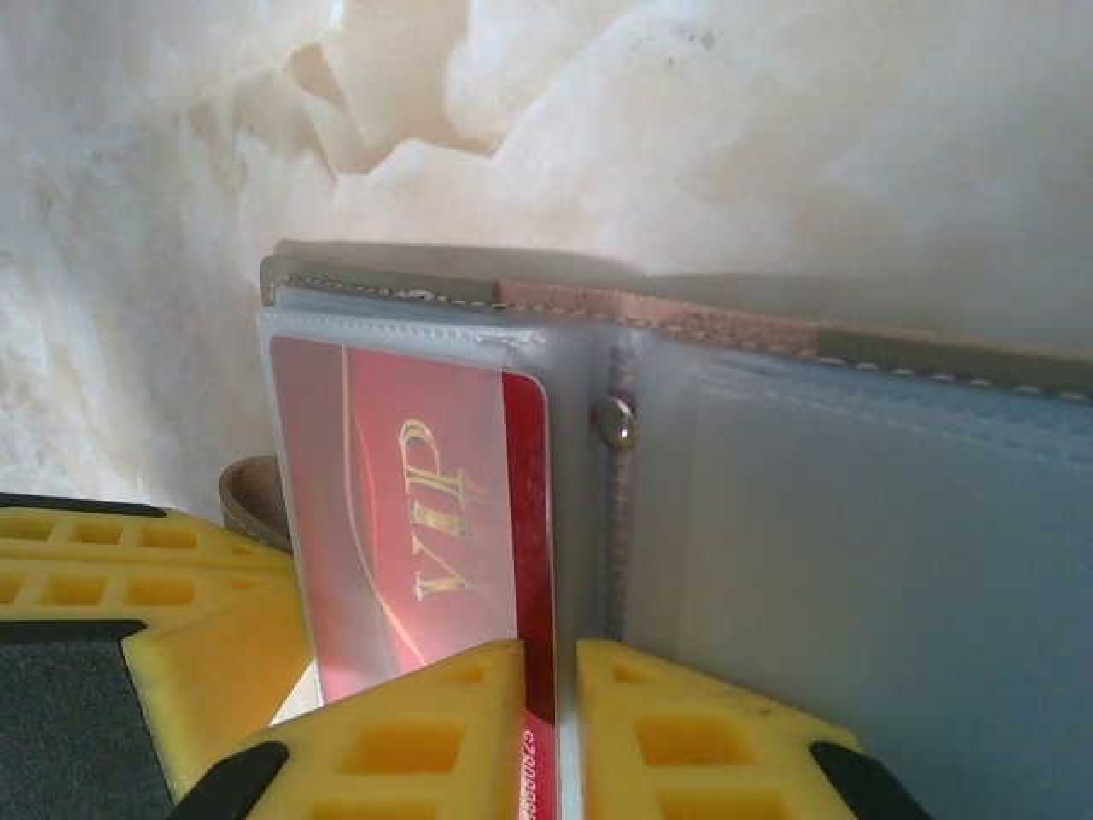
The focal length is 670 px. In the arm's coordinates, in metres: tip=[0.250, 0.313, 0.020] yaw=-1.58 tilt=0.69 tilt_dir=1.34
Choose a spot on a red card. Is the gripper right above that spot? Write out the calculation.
Red card: at (419, 456)
Going straight down, the gripper lands at: (551, 671)
Error right in the image ≈ -0.020 m
Error up in the image ≈ 0.029 m
Image right, in the arm's axes = (cos(yaw), sin(yaw)) = (cos(-1.58), sin(-1.58)) = (-0.009, -1.000)
Image up, in the arm's axes = (-sin(yaw), cos(yaw)) = (1.000, -0.009)
Move = error right × image right + error up × image up = -0.020 × (-0.009, -1.000) + 0.029 × (1.000, -0.009) = (0.029, 0.020) m
New position = tip + move = (0.250, 0.313) + (0.029, 0.020) = (0.279, 0.333) m
Distance to move = √(0.029² + 0.020²) = 0.035 m
Lined up (within 0.02 m)? 0.035 ≥ 0.02, so no
